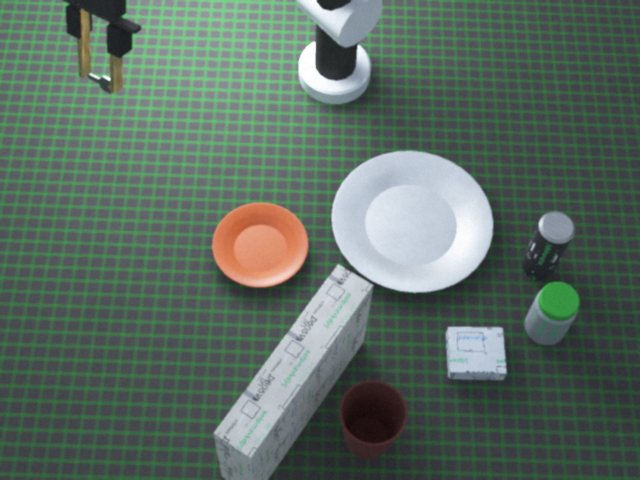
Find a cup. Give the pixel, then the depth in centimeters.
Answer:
[372, 418], 151.2 centimeters

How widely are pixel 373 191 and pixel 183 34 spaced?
1.489 feet

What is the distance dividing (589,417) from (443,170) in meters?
0.45

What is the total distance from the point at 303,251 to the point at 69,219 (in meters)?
0.38

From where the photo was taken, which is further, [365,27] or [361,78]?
[361,78]

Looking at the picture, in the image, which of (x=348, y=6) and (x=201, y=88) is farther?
(x=201, y=88)

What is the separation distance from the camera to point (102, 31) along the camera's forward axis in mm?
1830

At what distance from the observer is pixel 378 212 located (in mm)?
1672

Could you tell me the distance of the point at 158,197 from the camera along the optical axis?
1678mm

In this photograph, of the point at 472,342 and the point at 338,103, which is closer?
the point at 472,342

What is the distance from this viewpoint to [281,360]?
1.34 meters

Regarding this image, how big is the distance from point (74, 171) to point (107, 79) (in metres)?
0.39

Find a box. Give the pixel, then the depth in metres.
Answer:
(294,379), 1.331 metres

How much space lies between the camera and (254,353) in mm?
1558

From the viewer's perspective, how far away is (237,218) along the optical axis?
1.65 m

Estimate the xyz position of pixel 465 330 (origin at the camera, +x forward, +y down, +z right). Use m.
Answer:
(1.555, 0.134, 0.216)

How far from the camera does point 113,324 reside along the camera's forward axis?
157.3cm

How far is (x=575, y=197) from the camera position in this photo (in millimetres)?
1701

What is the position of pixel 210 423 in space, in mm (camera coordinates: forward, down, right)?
(1505, 264, -157)
